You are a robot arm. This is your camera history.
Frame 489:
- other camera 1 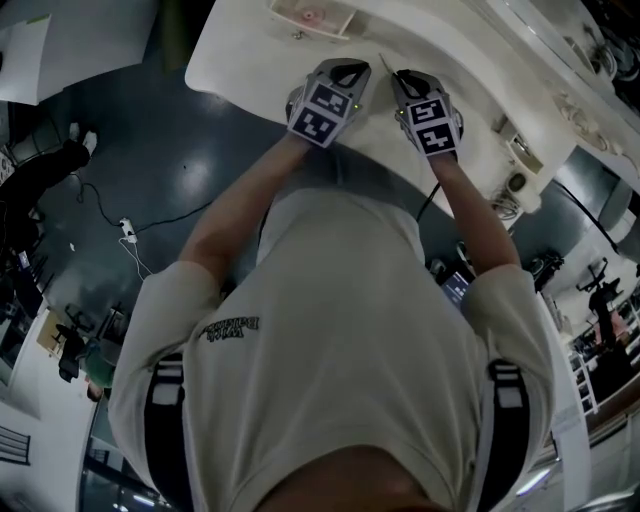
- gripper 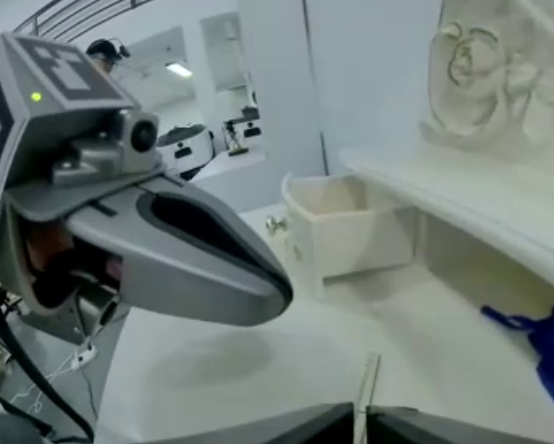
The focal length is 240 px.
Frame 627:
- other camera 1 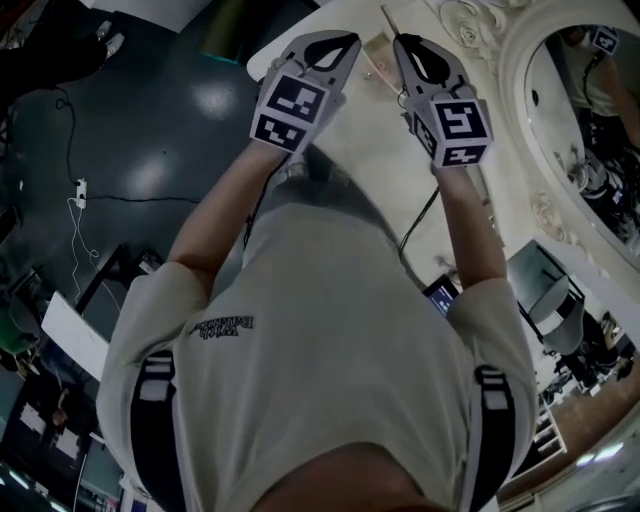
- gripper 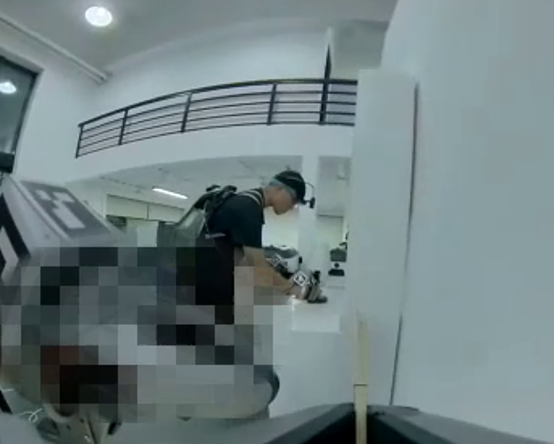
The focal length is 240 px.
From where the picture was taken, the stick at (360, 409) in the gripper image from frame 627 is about 8.0 centimetres away.
